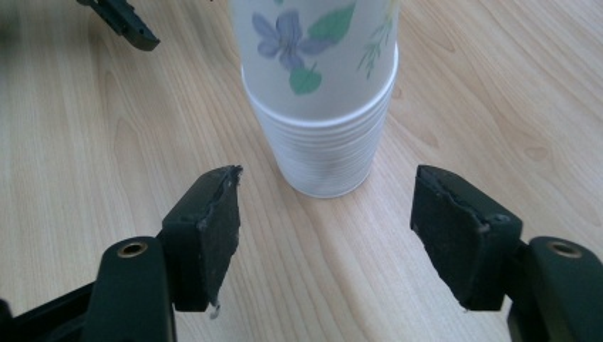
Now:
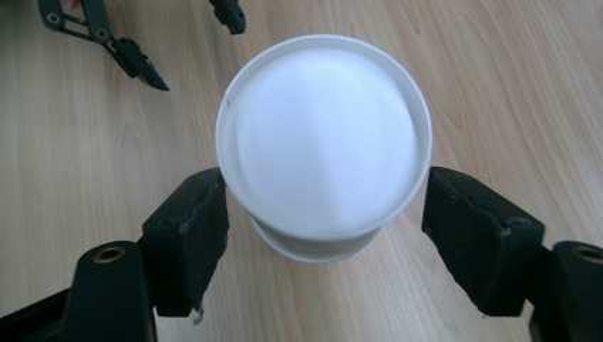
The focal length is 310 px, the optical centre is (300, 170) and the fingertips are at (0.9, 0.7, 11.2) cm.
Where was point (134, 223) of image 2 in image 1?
[136, 212]
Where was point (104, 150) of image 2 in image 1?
[98, 144]
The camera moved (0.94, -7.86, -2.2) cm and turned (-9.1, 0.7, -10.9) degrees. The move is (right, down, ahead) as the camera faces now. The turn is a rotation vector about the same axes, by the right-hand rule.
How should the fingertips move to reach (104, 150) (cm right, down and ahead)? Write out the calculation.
Match in image 1: (98, 144)
Lens distortion: small
Without the rotation = (98, 144) rotated by (9.1, -0.7, 10.9) degrees = (99, 53)
Disparity in y = 53 − 150 = -97 px
Pixels from centre = 53 − 170 = -117 px
Depth = (focal length × move down − pixels from centre × move ahead) / disparity = (310 × (-7.86) − (-117) × (-2.2)) / (-97) = (-2436.6 − 257.4) / (-97) = -2694 / (-97) = 27.8 cm
Right of the camera ≈ -17.8 cm
Down from the camera ≈ -1.8 cm
Offset = (right, down, depth) − fingertips = (-17.8, -1.8, 27.8) − (0.9, 0.7, 11.2) = (-18.7, -2.5, 16.6) cm
Would closing now pinch that exact spot? no
